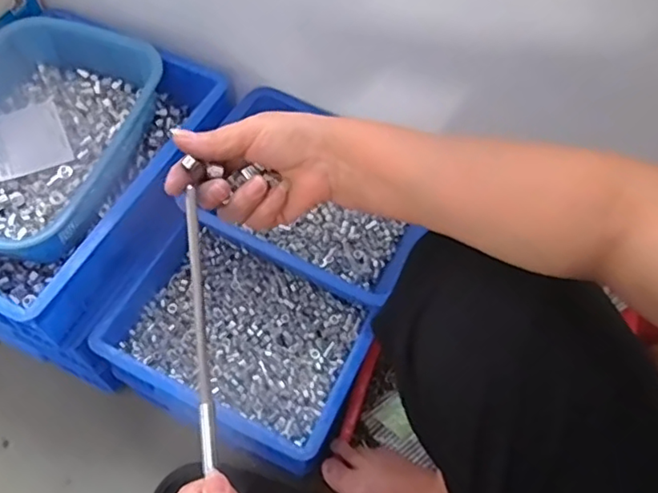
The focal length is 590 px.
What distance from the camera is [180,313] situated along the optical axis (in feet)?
2.607

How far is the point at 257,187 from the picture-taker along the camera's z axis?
0.424m

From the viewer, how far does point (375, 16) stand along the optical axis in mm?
667

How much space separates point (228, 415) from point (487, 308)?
0.361m

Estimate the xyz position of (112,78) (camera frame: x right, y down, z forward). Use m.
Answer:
(-0.307, -0.239, 0.831)

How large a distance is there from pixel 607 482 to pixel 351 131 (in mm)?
284

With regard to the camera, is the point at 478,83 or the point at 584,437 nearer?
the point at 584,437

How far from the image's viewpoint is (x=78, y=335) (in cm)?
70.7

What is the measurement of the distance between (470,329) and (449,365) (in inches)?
1.42

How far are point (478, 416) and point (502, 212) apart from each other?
149 millimetres

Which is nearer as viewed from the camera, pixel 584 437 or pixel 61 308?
pixel 584 437

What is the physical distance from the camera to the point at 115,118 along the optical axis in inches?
30.67

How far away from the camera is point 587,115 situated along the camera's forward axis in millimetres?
652

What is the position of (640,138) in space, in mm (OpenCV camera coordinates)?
(334, -116, 638)

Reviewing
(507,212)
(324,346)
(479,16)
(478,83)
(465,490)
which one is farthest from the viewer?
(324,346)

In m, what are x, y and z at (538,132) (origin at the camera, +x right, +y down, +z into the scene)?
(0.247, -0.134, 0.699)

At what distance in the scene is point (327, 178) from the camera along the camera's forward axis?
43.0 cm

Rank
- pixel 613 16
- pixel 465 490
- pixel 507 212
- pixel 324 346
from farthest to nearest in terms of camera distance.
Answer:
pixel 324 346 → pixel 613 16 → pixel 465 490 → pixel 507 212

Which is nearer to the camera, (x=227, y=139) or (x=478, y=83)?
(x=227, y=139)

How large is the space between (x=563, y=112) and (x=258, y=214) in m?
0.409

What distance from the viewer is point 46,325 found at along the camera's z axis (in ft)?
2.164

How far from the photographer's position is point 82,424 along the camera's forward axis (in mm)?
845

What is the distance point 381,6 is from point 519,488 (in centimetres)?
50.2
